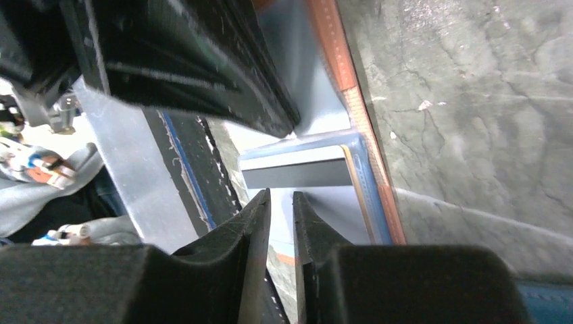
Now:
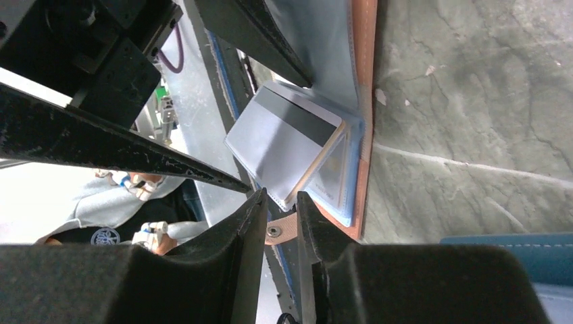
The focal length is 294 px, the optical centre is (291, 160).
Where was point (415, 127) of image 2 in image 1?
[401, 162]
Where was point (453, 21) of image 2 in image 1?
[458, 56]
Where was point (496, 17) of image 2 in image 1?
[513, 60]
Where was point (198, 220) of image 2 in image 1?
[119, 215]
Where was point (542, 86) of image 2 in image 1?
[560, 144]
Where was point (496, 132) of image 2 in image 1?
[499, 181]
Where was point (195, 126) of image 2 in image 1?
[108, 119]
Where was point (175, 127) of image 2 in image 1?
[78, 114]
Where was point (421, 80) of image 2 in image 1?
[413, 114]
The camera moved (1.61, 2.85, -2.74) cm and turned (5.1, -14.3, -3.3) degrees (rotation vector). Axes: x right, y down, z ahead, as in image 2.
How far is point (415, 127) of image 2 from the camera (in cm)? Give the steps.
In image 1: (401, 162)
Lens distortion: small
With the camera's turn undone = (401, 162) rotated by (-5.1, 14.3, 3.3) degrees = (495, 200)
Disparity in x = 495 − 415 = 80 px
Pixels from centre = 495 − 291 = 204 px
Depth = (focal length × move right − pixels from centre × move ahead) / disparity = (294 × 1.61 − 204 × (-2.74)) / 80 = (473.34 − (-558.96)) / 80 = 1032.3 / 80 = 12.9 cm
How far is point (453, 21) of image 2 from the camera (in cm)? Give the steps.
In image 1: (458, 56)
Lens distortion: small
With the camera's turn undone = (458, 56) rotated by (-5.1, 14.3, 3.3) degrees = (573, 80)
Disparity in x = 573 − 453 = 120 px
Pixels from centre = 573 − 291 = 282 px
Depth = (focal length × move right − pixels from centre × move ahead) / disparity = (294 × 1.61 − 282 × (-2.74)) / 120 = (473.34 − (-772.68)) / 120 = 1246.02 / 120 = 10.4 cm
